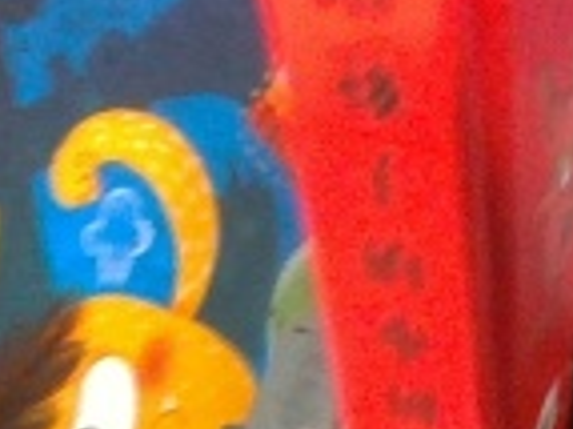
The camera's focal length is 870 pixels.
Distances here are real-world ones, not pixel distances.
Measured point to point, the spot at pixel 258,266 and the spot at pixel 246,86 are 36 millimeters apart.
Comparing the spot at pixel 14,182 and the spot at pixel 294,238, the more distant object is the spot at pixel 294,238.
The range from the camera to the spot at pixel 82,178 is 143 millimeters.
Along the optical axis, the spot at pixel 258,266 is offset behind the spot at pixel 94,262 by 36 millimeters.
